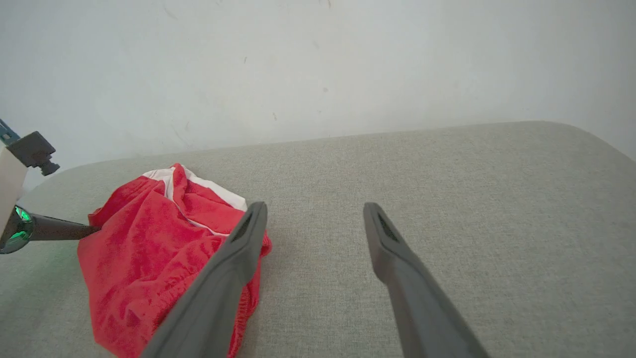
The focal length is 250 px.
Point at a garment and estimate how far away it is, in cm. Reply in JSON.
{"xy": [166, 218], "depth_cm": 27.6}
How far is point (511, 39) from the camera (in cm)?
43.3
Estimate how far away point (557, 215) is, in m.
0.241
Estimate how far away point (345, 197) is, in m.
0.297
